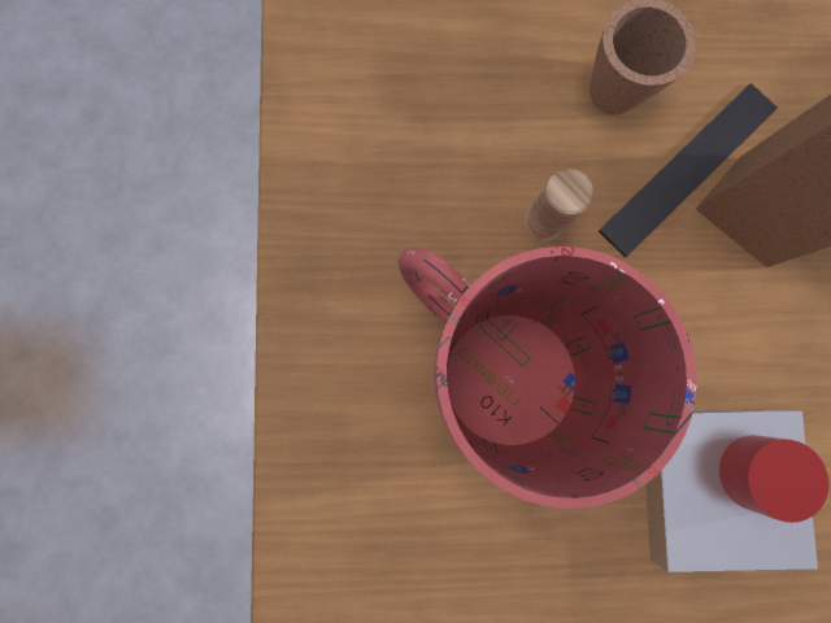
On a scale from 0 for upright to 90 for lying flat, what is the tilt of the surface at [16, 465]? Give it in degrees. 90
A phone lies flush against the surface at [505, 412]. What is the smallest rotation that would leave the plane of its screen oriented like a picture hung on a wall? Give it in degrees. 90
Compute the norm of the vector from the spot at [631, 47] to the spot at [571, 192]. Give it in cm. 11.1
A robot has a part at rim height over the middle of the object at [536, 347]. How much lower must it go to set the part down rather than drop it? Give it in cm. 11.4
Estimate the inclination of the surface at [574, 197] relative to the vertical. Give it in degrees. 90
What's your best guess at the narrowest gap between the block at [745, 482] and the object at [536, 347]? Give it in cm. 3.3
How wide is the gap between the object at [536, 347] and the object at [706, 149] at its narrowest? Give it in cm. 5.7
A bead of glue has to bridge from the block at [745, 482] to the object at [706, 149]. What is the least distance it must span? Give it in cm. 8.7
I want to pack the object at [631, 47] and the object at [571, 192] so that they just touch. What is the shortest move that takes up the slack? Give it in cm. 5.6
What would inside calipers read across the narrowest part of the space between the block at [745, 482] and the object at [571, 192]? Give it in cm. 10.7
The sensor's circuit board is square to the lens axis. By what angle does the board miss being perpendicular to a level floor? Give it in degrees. 82
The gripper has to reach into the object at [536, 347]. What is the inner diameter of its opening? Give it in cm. 8.7
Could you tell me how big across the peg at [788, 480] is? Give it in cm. 3.8
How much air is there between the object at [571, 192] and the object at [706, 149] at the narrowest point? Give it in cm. 2.0
